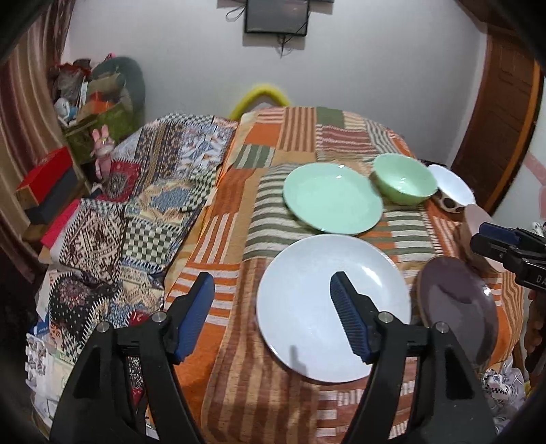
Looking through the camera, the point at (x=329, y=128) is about 68.9 cm away.
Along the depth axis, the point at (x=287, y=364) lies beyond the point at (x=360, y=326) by 10.7 cm.
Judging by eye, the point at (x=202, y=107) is 131.3 cm from the camera.
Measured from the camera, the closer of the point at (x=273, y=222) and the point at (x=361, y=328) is the point at (x=361, y=328).
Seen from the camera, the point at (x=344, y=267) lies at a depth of 26.8 cm.
